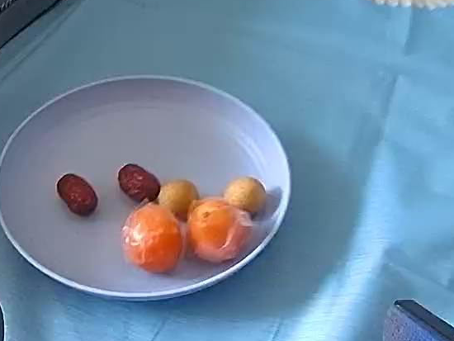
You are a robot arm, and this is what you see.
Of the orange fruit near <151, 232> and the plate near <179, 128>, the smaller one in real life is the orange fruit.
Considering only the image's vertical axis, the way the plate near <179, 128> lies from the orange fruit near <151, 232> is up.
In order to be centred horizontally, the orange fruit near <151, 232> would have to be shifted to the right.
